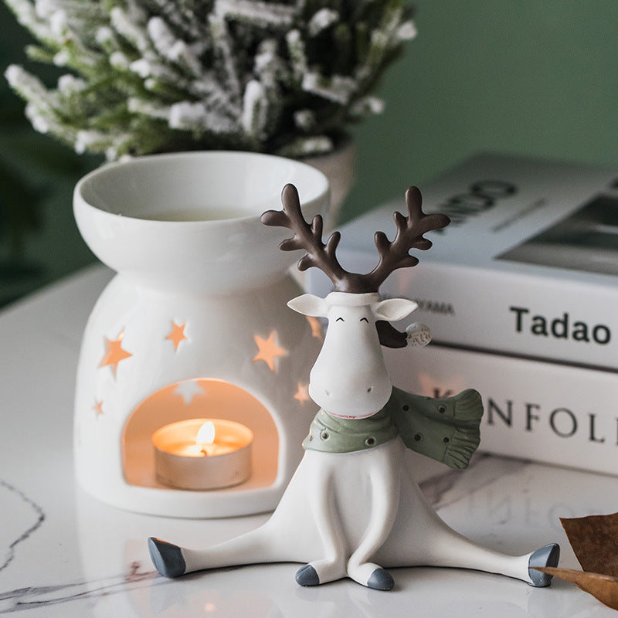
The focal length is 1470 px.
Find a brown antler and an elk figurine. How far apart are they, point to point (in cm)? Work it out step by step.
Brown antler: pixel (382, 242), depth ≈ 51.0 cm
Elk figurine: pixel (362, 438), depth ≈ 52.0 cm
Offset across the image ≈ 6.9 cm
Depth offset = 52.0 - 51.0 = 1.0 cm
Straight-line distance = √(offset across the image² + depth offset²) = √(6.9² + 1.0²) = 7.0 cm
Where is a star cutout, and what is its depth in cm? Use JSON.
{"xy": [114, 353], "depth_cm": 57.8}
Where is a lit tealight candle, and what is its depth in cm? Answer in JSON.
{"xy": [202, 453], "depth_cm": 58.7}
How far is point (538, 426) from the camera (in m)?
0.62
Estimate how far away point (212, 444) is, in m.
0.59
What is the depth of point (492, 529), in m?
0.57
